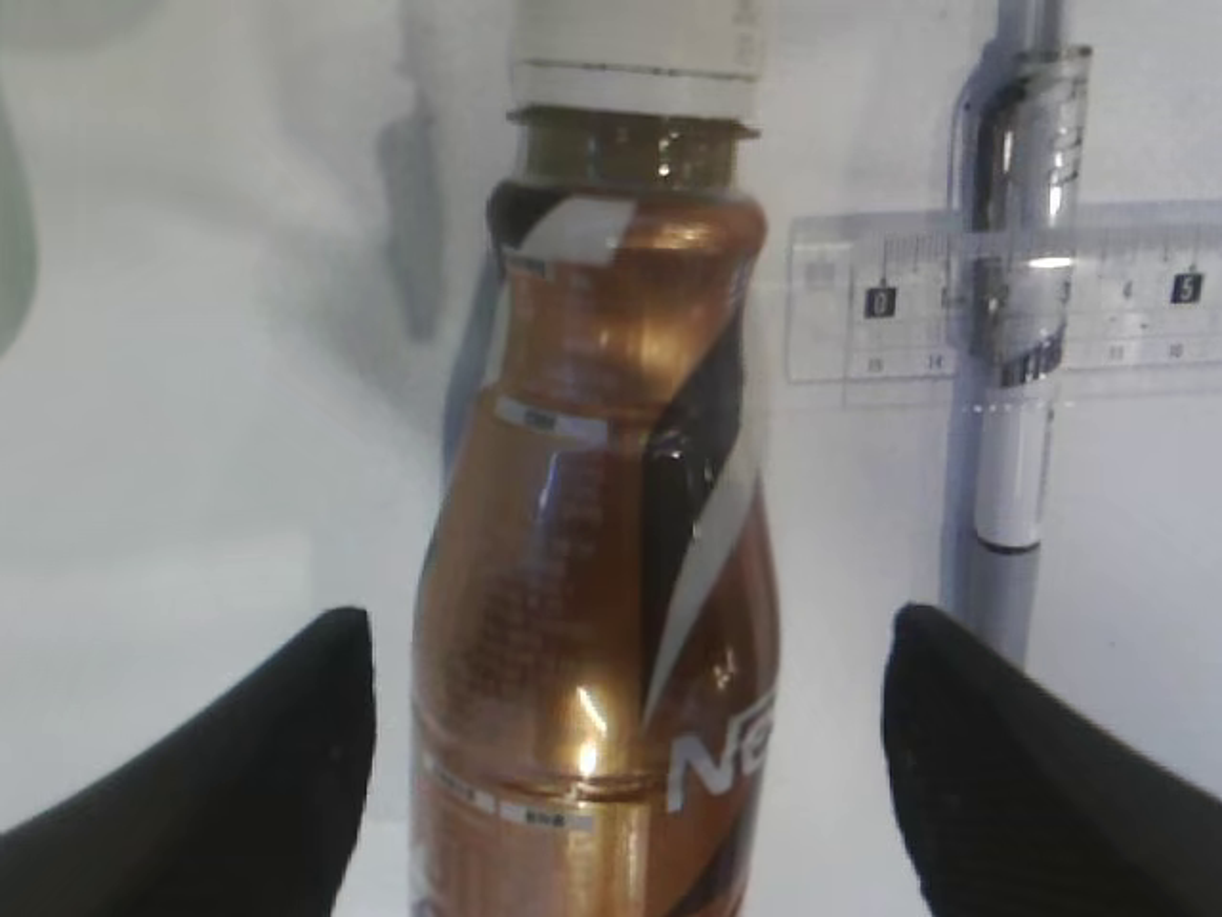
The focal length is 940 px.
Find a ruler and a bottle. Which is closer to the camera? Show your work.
Ruler: pixel (884, 300), depth ≈ 16.1 cm
Bottle: pixel (596, 667), depth ≈ 12.4 cm
Compare the depths: 12.4 < 16.1
Answer: bottle
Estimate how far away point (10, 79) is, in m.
0.14
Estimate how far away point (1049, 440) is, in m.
0.17
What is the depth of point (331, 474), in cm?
17.1
